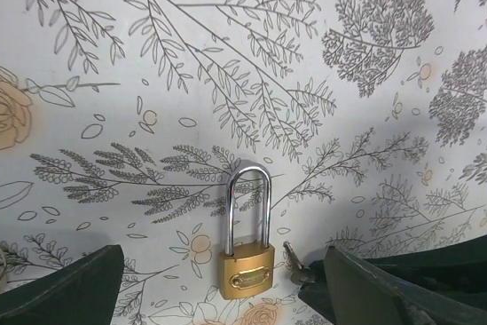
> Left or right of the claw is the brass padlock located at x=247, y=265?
My answer: right.
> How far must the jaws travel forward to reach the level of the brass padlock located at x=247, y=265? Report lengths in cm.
Close to 1.3cm.
